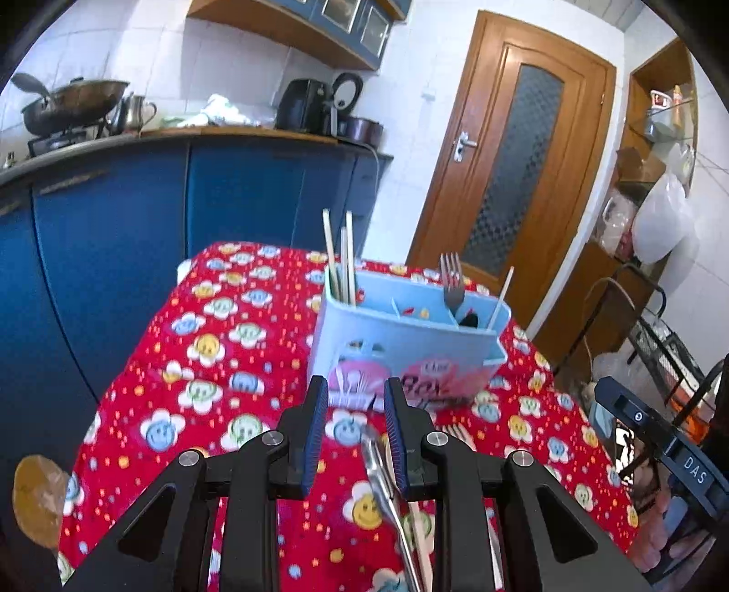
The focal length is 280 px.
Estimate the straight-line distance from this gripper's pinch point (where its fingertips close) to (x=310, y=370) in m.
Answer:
0.139

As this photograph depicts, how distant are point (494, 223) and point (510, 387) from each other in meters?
1.288

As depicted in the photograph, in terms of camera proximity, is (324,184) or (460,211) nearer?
(324,184)

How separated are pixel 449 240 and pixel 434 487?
1.577 m

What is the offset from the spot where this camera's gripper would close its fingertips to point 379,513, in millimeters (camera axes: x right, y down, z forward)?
(16, 114, 38)

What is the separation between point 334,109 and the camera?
3.255 ft

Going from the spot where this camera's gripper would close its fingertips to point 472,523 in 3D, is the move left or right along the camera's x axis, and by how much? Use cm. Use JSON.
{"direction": "right", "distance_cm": 2.6}

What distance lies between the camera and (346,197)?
125.5cm

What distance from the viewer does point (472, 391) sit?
0.269 metres

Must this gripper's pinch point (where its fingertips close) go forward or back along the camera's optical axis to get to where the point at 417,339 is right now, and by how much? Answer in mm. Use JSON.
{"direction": "forward", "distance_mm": 78}

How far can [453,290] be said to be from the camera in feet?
0.856

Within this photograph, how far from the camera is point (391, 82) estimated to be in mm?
1217

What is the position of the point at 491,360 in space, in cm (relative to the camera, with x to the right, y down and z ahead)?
(12.8, 4.7, 24.8)

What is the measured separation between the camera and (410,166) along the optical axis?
4.667 ft

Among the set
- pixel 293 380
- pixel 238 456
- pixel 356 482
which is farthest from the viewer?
pixel 293 380

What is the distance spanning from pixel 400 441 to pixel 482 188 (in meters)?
1.542

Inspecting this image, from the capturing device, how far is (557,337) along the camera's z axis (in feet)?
3.910

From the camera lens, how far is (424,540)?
0.499 ft

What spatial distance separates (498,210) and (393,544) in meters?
1.547

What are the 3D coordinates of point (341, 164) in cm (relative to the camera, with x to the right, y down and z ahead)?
(-7.1, -62.2, 106.6)

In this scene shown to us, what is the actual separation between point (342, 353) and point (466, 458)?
152 mm

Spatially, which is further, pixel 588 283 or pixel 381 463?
pixel 588 283

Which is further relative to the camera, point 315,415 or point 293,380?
point 293,380

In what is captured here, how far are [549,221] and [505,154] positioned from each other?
424mm

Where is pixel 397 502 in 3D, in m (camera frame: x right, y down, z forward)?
(0.030, 0.142, 0.174)

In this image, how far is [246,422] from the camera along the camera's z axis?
207 millimetres

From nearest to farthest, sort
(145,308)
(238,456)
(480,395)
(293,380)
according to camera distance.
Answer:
(238,456), (293,380), (480,395), (145,308)
